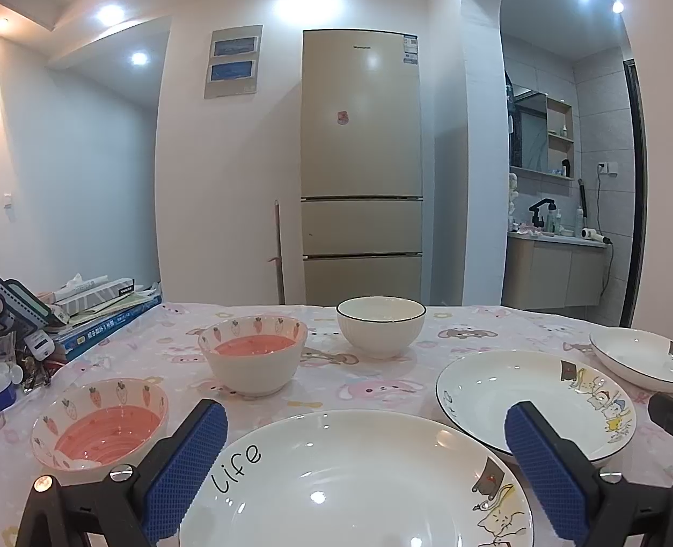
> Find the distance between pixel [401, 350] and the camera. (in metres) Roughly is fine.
0.41 m.
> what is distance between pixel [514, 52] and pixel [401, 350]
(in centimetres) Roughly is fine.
approx 244 cm
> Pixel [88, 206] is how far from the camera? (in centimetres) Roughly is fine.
Close to 242 cm.
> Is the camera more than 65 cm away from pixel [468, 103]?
yep
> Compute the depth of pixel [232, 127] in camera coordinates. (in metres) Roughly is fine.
Roughly 1.71 m.
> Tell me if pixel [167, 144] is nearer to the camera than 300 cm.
yep
